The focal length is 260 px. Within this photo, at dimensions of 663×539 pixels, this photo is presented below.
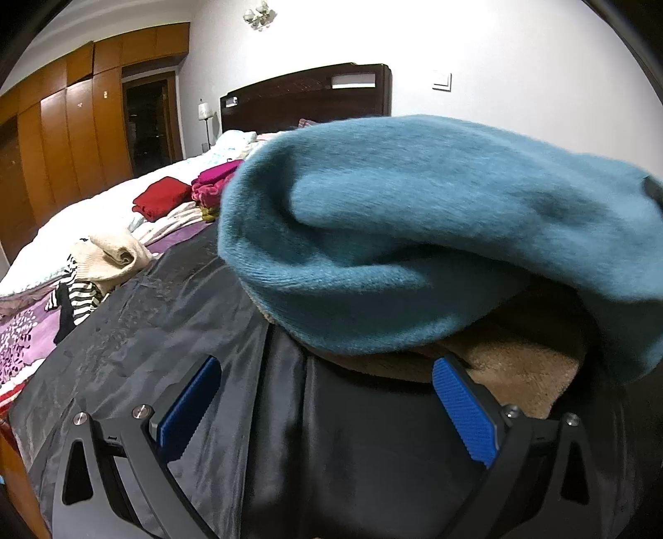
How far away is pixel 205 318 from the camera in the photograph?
0.725 feet

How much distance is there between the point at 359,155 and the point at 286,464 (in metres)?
0.169

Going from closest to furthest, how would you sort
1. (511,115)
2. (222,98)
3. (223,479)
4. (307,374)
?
(223,479) → (307,374) → (511,115) → (222,98)

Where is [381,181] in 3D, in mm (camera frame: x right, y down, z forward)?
(17, -31, 72)

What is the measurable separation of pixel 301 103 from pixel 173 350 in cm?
153.3

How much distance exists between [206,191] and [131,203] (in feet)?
1.843

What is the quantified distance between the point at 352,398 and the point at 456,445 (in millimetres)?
87

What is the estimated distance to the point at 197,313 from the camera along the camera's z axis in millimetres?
225

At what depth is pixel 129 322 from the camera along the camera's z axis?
20.8 centimetres

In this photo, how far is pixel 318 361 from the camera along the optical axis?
0.629ft

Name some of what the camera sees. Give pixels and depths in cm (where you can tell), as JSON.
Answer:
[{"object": "dark sheet", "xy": [165, 324], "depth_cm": 21.2}, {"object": "teal sweater", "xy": [435, 248]}, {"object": "tan garment", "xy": [522, 373]}]

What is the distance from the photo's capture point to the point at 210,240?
1.101 feet

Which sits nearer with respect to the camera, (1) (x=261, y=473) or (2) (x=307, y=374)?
(1) (x=261, y=473)

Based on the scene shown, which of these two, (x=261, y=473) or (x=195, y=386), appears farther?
(x=261, y=473)

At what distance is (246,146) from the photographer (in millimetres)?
1289

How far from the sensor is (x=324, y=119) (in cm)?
119.0

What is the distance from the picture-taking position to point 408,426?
150mm

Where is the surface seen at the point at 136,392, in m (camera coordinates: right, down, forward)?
(-0.157, 0.091, 0.150)
